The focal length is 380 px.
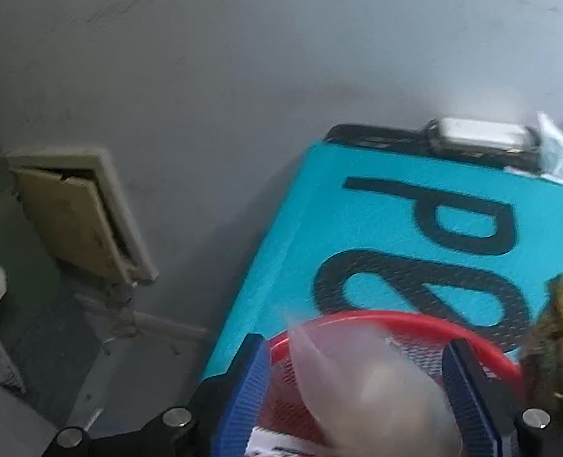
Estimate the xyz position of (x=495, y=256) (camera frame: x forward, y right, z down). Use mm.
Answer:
(288, 181, 23)

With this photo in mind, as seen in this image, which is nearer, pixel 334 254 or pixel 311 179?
pixel 334 254

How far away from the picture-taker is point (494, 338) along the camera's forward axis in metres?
0.233

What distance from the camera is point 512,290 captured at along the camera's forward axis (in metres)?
0.260

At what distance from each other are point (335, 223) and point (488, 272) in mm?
137

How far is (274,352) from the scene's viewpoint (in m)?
0.185

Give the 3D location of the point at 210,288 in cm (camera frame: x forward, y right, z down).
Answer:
(87.0, -16.6, 13.6)

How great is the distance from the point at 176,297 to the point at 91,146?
44.2 cm

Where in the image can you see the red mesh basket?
[392,323]

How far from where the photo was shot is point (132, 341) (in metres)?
1.126

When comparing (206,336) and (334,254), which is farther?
(206,336)

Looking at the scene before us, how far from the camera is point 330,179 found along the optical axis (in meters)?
0.376

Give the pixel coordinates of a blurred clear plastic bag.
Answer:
(392, 403)

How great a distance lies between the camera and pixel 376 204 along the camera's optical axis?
1.128 feet

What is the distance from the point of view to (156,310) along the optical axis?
1028 millimetres

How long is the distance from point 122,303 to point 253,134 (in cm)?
74.2

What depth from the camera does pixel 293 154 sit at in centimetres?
56.3

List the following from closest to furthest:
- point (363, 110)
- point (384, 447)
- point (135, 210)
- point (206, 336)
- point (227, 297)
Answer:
point (384, 447) < point (363, 110) < point (135, 210) < point (227, 297) < point (206, 336)

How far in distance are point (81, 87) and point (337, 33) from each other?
18.06 inches
